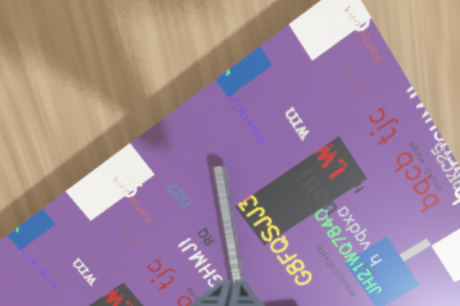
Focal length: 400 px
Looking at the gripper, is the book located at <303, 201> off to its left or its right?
To line up with the book located at <303, 201>, the gripper must shift right.
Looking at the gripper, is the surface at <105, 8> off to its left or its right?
To line up with the surface at <105, 8>, the gripper must shift left.
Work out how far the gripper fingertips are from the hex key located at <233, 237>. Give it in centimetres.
The hex key located at <233, 237> is located 4.0 cm from the end effector's fingertips.
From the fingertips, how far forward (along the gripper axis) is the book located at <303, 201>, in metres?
Projected onto the approach axis, the distance from the fingertips to the book located at <303, 201> comes to 0.045 m.
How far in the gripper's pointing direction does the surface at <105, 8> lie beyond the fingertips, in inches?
Depth-wise, along the approach, the surface at <105, 8> lies in front of the fingers by 2.2 in.
